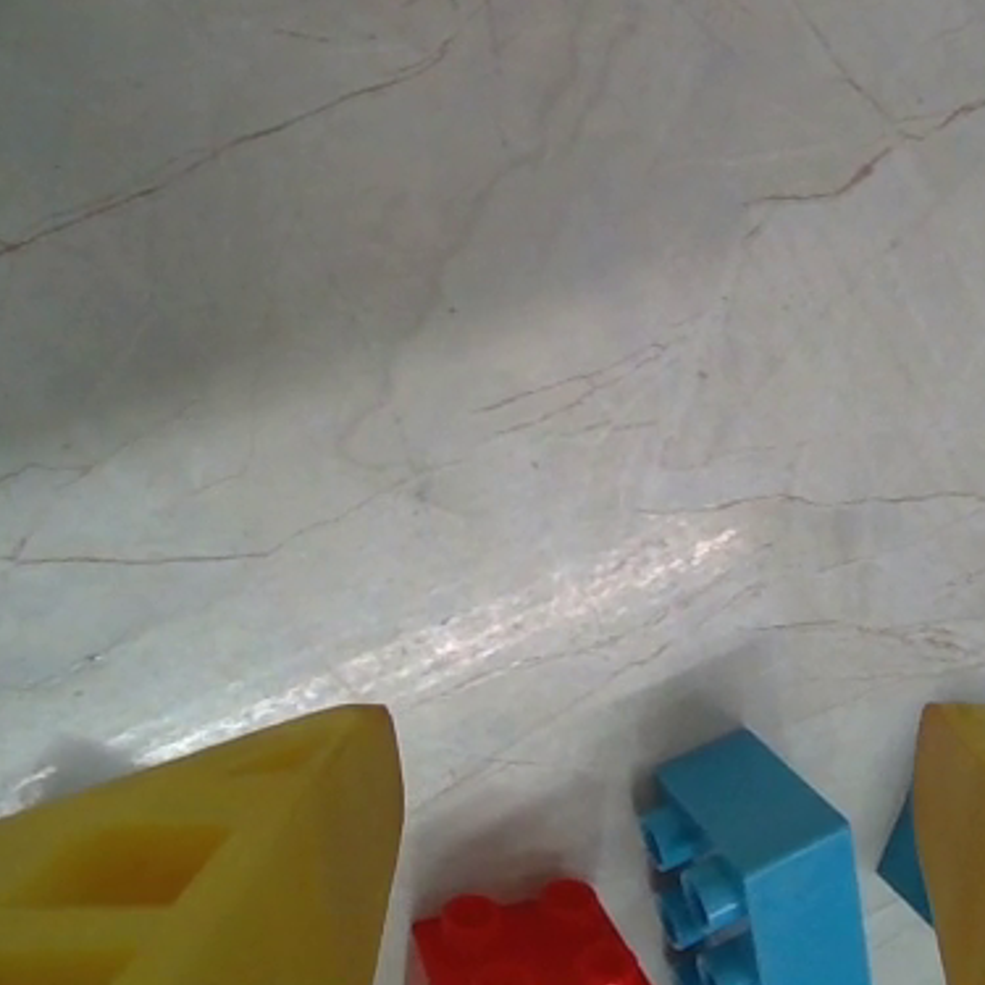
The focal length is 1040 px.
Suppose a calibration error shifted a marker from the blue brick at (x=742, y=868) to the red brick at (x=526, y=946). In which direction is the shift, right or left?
left
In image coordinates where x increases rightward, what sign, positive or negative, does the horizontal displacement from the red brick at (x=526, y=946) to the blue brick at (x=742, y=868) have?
positive
